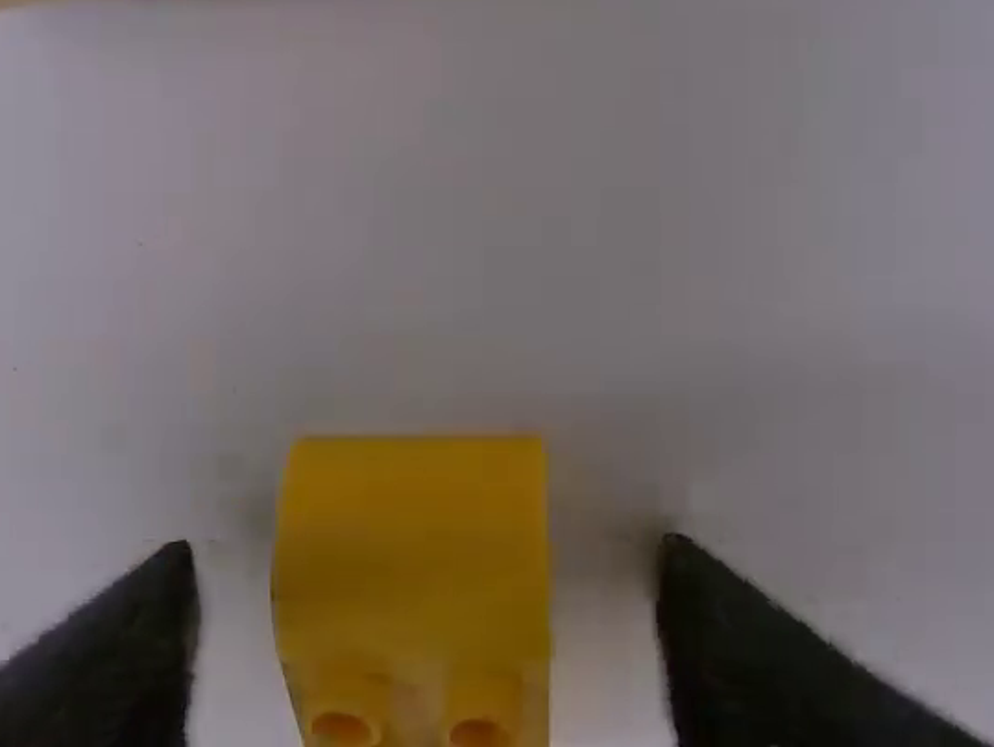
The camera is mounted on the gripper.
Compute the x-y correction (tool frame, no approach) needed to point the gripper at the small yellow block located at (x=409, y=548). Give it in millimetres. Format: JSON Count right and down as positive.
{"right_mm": -2, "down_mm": -16}

